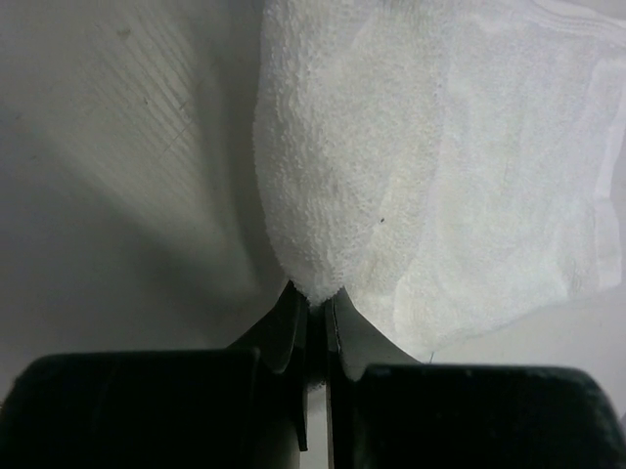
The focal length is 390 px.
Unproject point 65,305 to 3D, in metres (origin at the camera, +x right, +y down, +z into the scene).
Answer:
(-0.083, 0.021, 0.123)

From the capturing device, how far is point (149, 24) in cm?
11.3

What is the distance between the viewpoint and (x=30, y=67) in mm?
102

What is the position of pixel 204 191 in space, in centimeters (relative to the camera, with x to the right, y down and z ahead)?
(-4.1, -1.8, 13.6)

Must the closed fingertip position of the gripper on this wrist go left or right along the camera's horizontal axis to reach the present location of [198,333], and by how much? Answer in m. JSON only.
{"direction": "left", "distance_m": 0.047}

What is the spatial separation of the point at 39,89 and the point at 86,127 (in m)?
0.014

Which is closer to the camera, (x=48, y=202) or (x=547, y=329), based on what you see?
(x=48, y=202)

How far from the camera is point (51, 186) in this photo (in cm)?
11.2

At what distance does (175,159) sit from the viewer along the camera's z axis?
0.128m

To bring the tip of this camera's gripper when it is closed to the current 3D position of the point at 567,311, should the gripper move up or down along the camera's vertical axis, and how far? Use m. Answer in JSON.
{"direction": "down", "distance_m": 0.042}

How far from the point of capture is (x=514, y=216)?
0.211 m

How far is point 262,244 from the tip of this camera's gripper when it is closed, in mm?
28

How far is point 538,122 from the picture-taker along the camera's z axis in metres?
0.203

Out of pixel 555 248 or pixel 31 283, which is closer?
pixel 31 283

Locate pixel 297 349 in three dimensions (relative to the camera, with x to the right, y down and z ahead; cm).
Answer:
(-0.5, 2.3, 8.2)

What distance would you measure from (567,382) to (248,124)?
0.127 m

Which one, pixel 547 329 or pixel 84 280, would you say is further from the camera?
pixel 547 329

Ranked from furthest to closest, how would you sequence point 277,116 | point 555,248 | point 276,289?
point 555,248, point 276,289, point 277,116

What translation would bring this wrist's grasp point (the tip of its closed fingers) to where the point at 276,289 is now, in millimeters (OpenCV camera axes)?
(-18, 3, 14)

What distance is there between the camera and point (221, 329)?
6.13 inches

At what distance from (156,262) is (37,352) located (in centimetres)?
4.6

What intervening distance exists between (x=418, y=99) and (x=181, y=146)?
0.265 feet

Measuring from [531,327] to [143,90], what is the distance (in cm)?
30.6

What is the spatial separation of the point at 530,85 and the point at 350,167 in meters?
0.141

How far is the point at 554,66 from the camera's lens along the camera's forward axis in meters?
0.208

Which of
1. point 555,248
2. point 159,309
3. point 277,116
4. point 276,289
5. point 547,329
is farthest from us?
point 547,329

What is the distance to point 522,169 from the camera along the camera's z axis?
0.205 meters
